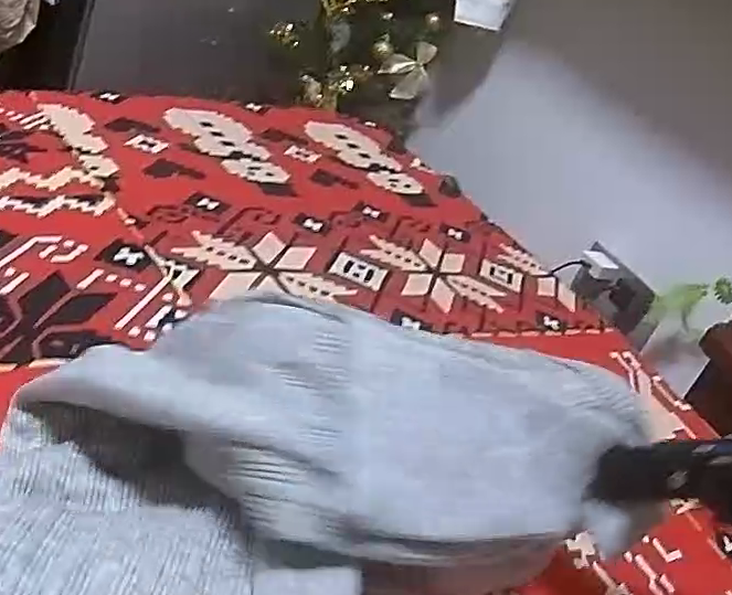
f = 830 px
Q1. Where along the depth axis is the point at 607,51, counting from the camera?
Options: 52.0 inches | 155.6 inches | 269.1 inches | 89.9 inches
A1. 52.0 inches

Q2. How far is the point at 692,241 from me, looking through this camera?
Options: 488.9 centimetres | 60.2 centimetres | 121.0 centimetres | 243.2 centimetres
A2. 121.0 centimetres

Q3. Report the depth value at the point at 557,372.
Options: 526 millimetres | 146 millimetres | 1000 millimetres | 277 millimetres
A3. 277 millimetres

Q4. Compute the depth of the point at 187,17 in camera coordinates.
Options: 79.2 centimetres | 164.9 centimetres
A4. 164.9 centimetres

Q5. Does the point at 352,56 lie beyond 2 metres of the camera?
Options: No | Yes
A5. No

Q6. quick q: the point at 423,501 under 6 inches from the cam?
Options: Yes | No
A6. No

